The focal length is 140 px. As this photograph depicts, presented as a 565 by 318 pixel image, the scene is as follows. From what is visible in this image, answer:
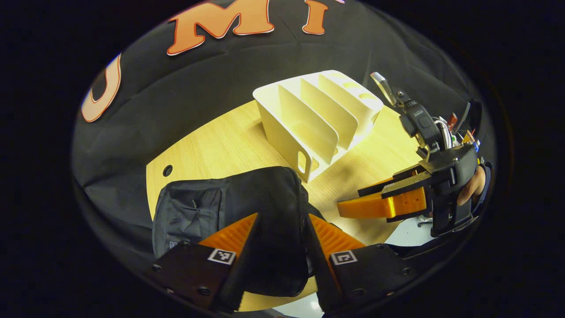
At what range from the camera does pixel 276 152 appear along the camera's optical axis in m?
0.433

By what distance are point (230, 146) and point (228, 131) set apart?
8.8cm

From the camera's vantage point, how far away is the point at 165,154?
1.564 ft

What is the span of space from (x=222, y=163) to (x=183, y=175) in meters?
0.161

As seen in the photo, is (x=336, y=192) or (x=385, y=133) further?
(x=385, y=133)

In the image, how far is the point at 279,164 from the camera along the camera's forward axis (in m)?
0.404

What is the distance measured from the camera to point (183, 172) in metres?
0.417

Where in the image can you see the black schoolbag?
(247, 198)

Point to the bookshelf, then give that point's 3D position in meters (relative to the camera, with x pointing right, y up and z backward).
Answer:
[318,119], at (0.084, 0.110, -0.304)

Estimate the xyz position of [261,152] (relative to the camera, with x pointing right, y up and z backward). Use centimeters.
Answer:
(-6.1, 3.2, -43.5)

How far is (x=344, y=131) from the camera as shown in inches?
14.54

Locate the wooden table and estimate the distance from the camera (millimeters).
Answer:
[220,145], 468 millimeters

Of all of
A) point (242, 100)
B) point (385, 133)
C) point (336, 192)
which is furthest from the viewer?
point (242, 100)

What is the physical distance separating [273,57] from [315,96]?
30.9 centimetres

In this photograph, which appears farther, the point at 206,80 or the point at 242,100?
the point at 242,100

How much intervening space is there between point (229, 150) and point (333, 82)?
432mm

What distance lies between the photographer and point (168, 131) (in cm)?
43.6

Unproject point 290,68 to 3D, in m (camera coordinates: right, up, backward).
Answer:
(0.040, 0.481, -0.508)

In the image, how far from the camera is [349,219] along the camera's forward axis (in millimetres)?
294

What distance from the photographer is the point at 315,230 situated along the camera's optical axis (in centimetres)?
10.4
